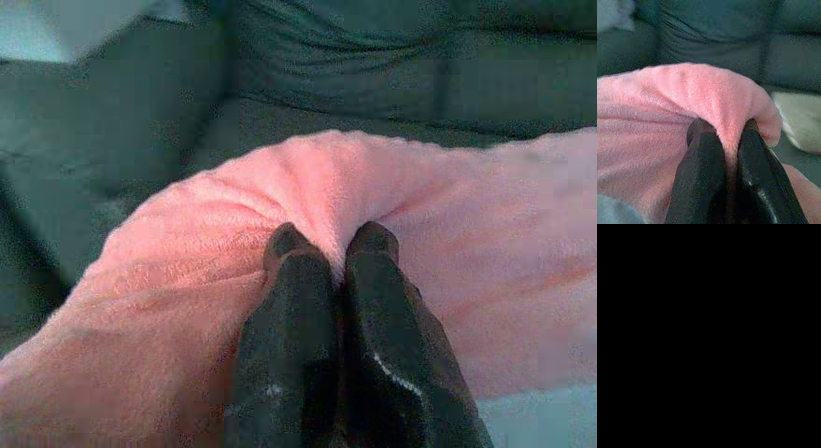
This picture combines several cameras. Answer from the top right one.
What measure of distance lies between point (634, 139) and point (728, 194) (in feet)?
0.191

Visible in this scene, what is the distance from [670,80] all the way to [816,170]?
0.449m

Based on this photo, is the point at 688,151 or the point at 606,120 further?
the point at 606,120

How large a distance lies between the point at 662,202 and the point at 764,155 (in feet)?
0.146

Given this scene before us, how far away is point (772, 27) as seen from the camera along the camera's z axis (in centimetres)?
78.9

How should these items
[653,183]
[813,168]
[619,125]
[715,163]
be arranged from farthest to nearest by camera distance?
[813,168] > [619,125] > [653,183] > [715,163]

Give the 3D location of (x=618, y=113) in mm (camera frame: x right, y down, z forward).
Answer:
(-52, 1, 108)

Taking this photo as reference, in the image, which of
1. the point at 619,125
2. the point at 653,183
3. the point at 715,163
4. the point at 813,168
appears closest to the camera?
the point at 715,163

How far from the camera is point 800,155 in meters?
0.450

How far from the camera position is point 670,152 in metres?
0.095

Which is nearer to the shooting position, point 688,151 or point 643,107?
point 688,151

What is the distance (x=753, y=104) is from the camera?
0.088m

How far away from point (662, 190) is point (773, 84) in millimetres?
808

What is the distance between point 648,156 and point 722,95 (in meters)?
0.047

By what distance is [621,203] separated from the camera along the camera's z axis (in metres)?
0.076

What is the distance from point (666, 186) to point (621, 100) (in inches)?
2.38

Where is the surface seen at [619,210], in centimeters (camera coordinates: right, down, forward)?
(-3.6, 4.0, 7.6)

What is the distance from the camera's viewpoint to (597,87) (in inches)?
5.09

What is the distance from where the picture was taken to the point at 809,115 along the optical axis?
522 millimetres

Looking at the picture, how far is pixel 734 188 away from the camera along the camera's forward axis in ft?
0.216

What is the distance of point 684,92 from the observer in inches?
3.72

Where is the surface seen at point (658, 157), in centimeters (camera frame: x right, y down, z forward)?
(-2.5, 2.2, 9.2)

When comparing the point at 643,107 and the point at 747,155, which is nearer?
the point at 747,155
